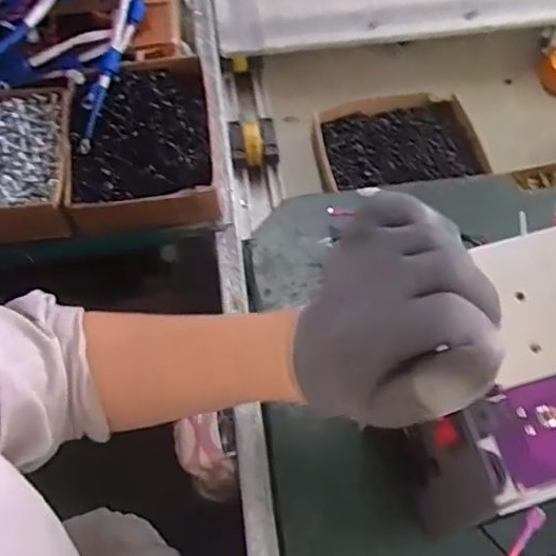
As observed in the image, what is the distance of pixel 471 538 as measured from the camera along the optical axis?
41.1cm

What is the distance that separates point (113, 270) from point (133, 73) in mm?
197

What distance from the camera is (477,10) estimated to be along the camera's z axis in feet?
2.37

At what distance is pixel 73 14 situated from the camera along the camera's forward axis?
590 millimetres

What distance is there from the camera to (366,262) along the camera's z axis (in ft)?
0.99

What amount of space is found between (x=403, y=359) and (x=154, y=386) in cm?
20.2

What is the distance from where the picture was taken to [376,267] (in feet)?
0.97

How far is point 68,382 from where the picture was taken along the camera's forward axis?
403mm

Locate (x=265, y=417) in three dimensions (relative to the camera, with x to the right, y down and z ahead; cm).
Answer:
(-1.0, 11.2, 50.1)

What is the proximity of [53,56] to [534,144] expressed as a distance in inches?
21.20

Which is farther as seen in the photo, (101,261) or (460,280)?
(101,261)

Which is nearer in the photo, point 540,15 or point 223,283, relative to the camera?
point 223,283

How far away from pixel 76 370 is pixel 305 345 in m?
0.16

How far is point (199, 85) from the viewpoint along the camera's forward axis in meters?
0.61

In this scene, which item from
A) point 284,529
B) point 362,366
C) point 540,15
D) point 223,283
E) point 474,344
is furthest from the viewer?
point 540,15

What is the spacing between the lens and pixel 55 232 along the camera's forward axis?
564 millimetres

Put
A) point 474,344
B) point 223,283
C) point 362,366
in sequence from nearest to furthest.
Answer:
point 474,344 < point 362,366 < point 223,283

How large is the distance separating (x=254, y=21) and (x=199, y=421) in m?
0.50

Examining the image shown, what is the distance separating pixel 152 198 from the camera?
0.54 meters

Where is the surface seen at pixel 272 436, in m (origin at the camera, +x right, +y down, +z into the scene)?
(-0.005, 0.126, 0.498)

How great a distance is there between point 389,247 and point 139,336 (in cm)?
19.9

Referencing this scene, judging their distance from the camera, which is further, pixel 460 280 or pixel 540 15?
pixel 540 15

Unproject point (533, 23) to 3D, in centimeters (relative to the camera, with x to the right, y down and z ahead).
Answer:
(30.4, -30.3, 72.9)
